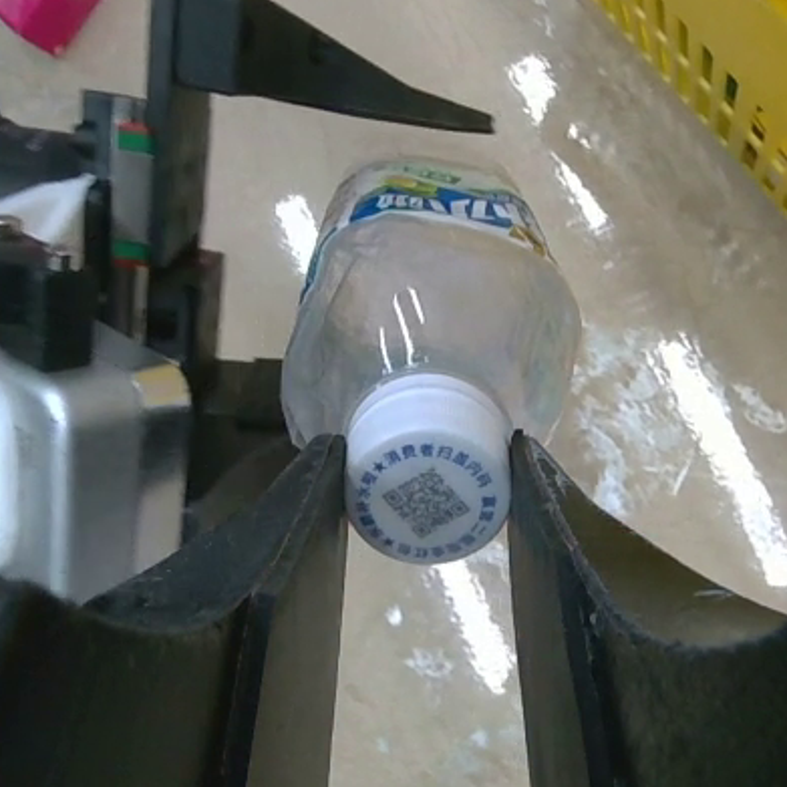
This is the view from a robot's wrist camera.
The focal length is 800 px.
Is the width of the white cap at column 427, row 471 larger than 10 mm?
yep
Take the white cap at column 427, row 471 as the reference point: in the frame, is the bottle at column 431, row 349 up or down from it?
up
